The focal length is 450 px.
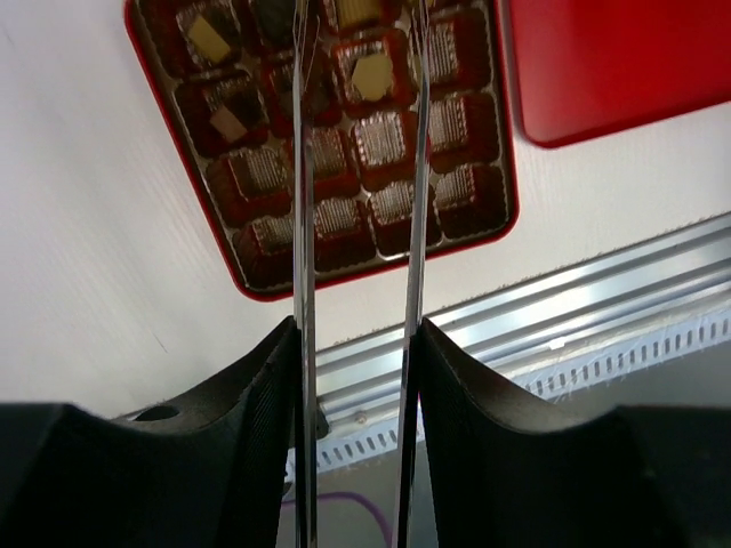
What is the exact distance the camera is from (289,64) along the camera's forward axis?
24.8 cm

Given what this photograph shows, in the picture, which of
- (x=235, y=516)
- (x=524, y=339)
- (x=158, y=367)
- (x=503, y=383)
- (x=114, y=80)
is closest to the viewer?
(x=235, y=516)

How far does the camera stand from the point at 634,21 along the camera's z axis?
0.942 ft

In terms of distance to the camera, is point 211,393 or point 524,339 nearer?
point 211,393

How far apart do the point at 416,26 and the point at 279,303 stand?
0.695 feet

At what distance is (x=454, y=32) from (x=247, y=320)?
246 millimetres

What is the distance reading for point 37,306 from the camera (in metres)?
0.33

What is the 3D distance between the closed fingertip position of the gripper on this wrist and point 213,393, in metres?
0.07

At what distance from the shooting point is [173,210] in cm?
31.1

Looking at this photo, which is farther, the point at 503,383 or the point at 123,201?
the point at 123,201

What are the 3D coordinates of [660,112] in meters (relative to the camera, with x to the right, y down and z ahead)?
(0.208, -0.116, 0.314)

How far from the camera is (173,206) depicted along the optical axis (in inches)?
12.20

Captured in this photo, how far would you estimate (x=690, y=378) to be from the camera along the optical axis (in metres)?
0.43

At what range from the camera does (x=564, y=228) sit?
1.139 feet

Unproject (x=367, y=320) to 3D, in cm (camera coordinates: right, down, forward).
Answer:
(0.0, 3.5, 36.4)

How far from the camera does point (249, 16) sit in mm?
235

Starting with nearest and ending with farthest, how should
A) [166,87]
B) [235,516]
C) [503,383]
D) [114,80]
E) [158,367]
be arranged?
[235,516]
[503,383]
[166,87]
[114,80]
[158,367]

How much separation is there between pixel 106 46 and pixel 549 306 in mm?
367

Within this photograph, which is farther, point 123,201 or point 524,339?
point 524,339

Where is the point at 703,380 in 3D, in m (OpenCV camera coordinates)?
(0.325, 0.101, 0.429)

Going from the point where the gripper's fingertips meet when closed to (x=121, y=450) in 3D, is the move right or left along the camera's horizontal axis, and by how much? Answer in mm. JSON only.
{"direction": "left", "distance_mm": 19}

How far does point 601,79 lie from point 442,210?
14.1 cm

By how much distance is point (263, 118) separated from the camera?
0.25 meters

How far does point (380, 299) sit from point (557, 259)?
14.6 cm

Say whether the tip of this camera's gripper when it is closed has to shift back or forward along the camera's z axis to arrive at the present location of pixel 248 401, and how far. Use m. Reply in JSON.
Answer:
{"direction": "back", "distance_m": 0.066}

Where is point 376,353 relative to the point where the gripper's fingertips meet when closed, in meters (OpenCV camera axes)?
(0.012, 0.046, 0.229)

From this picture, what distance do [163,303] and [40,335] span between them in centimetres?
9.9
